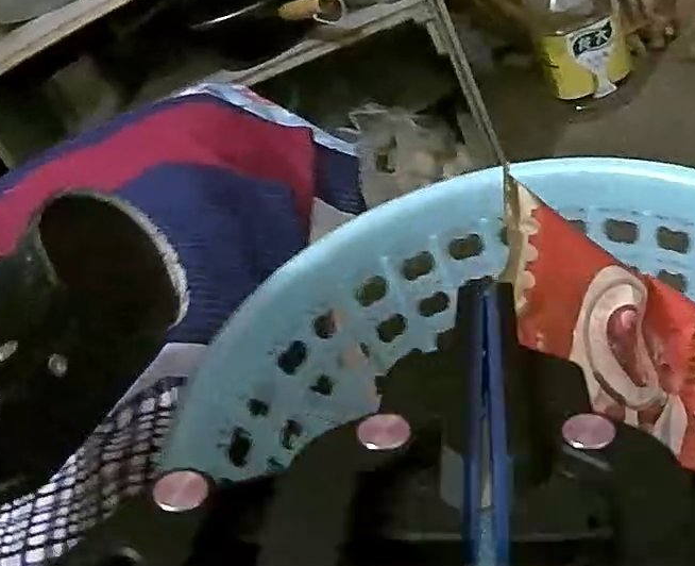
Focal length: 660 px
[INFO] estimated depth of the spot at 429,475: 3.3 inches
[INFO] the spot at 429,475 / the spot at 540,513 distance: 0.6 inches
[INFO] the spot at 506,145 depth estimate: 43.1 inches
